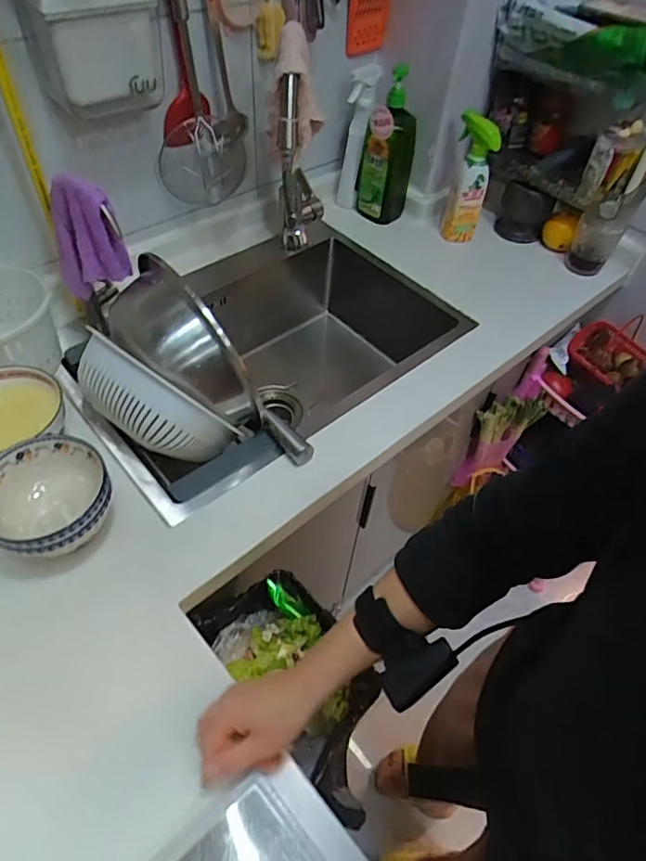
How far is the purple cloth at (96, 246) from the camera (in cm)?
74.9
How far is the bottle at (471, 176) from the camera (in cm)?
108.9
